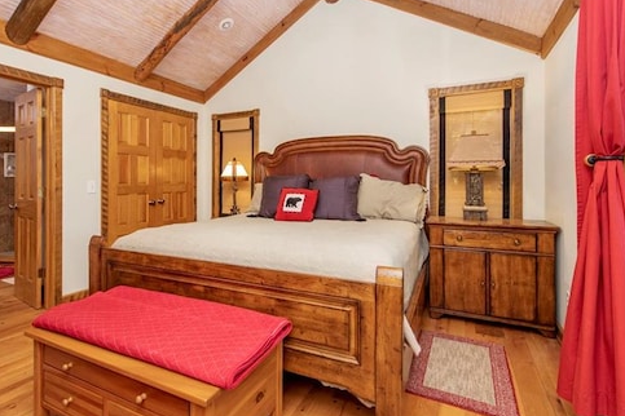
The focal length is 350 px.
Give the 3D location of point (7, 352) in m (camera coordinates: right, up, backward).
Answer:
(-2.09, -0.98, -2.29)

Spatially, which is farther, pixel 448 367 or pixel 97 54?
pixel 97 54

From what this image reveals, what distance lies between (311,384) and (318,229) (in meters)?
0.95

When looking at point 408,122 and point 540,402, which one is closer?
point 540,402

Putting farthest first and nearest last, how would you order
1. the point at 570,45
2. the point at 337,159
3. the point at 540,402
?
the point at 337,159 > the point at 570,45 > the point at 540,402

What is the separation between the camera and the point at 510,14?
117 inches

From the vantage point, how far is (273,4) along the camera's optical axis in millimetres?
3821

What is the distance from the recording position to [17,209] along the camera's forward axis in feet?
10.8

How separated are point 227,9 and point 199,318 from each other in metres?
3.36

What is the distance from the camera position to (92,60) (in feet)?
10.7

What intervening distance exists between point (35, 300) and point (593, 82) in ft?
14.0

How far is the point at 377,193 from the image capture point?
325 cm

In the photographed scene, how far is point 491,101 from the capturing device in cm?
339

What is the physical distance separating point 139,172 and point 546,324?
4.04 metres

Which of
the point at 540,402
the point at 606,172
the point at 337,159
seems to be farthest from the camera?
the point at 337,159

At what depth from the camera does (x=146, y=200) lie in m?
3.98

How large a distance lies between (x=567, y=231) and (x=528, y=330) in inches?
31.8

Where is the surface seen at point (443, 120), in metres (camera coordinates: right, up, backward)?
(1.28, 0.88, -3.53)

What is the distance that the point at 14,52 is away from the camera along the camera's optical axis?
266 cm

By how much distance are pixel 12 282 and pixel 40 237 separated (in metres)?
1.37

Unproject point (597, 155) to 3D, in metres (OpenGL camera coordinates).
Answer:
(1.21, 0.23, -1.59)

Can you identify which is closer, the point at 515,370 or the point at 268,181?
the point at 515,370

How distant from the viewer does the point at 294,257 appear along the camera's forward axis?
69.2 inches
